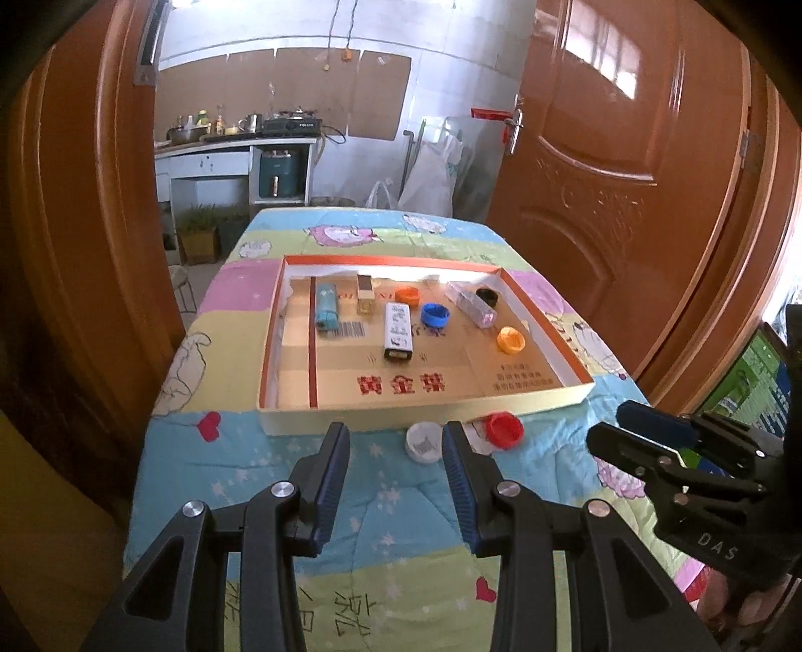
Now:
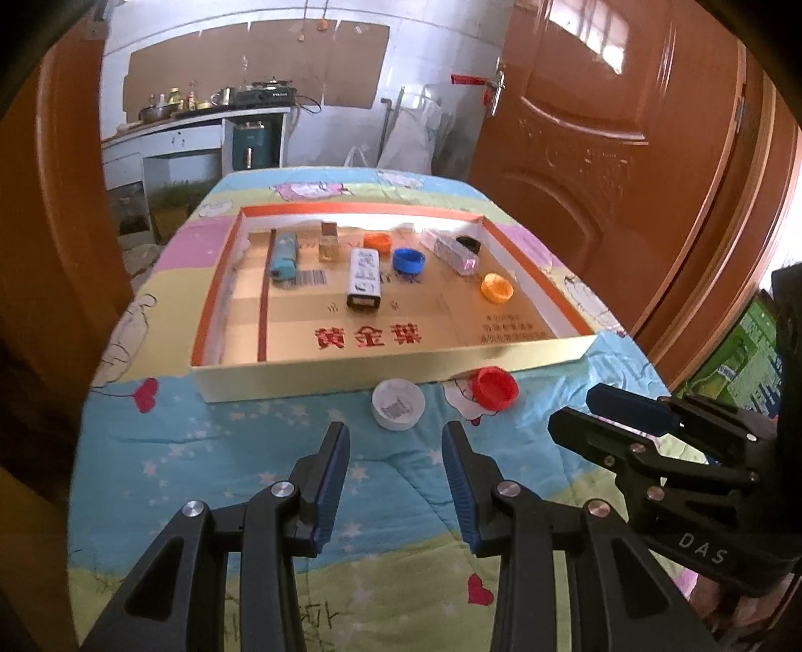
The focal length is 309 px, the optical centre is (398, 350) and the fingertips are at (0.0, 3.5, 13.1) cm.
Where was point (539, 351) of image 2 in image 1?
[544, 397]
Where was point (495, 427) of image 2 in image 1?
[503, 462]
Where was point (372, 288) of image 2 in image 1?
[405, 343]
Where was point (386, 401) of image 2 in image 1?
[417, 439]
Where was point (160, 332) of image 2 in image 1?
[216, 370]
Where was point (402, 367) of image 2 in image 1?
[429, 412]
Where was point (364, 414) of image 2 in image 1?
[399, 449]
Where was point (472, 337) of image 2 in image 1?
[488, 385]
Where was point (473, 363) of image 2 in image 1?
[487, 408]
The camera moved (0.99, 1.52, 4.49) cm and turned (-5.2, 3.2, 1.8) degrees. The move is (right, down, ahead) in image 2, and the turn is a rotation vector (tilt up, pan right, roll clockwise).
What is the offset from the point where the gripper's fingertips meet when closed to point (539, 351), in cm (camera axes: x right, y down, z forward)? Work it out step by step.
In image 1: (544, 397)
Lens distortion: too large to triangulate
Depth by eye ≈ 21.3 cm
Right of the camera ≈ 10.5 cm
Down from the camera ≈ 0.1 cm
From the fingertips = (right, down, depth) - fingertips = (10.5, 0.1, 21.3) - (0.0, 3.5, 13.1) = (10.5, -3.4, 8.2) cm
Between the fingers? no
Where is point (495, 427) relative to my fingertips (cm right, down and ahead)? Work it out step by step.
In image 1: (503, 462)
Lens distortion: too large to triangulate
Depth by eye ≈ 18.4 cm
Right of the camera ≈ 6.1 cm
Down from the camera ≈ 4.9 cm
From the fingertips = (right, down, depth) - fingertips = (6.1, 4.9, 18.4) - (0.0, 3.5, 13.1) = (6.1, 1.4, 5.3) cm
Between the fingers? no
